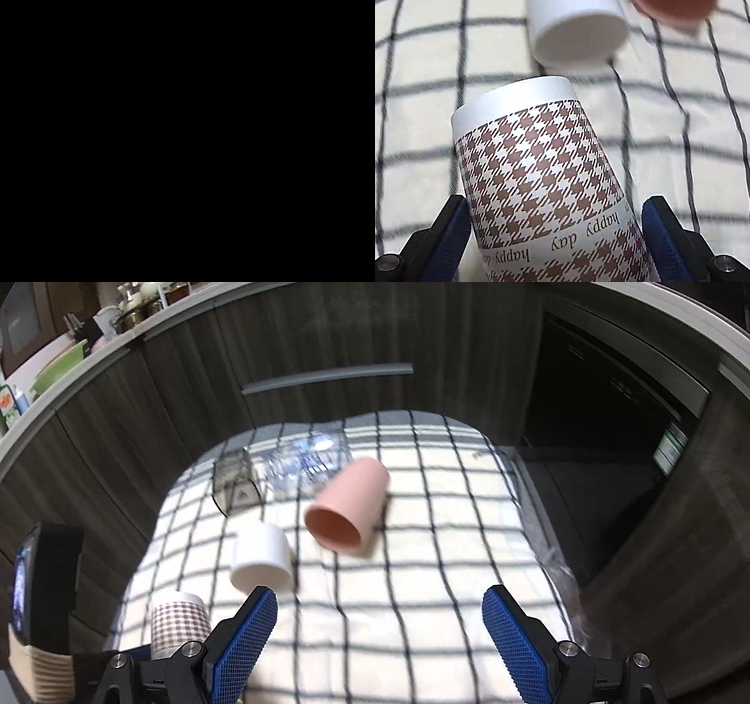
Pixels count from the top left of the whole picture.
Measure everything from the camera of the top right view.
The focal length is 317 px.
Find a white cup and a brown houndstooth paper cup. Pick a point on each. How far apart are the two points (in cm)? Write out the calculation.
White cup: pixel (572, 10), depth ≈ 18.1 cm
Brown houndstooth paper cup: pixel (549, 214), depth ≈ 8.8 cm
Gap in the image plane ≈ 9.4 cm
Depth gap = 18.1 - 8.8 = 9.3 cm
Straight-line distance = sqrt(gap in the image plane^2 + depth gap^2) = sqrt(9.4^2 + 9.3^2) = 13.2 cm
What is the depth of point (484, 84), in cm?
22.9
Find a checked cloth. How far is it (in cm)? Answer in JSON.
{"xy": [379, 58], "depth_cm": 22.6}
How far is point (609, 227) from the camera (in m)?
0.09
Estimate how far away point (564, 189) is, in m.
0.09
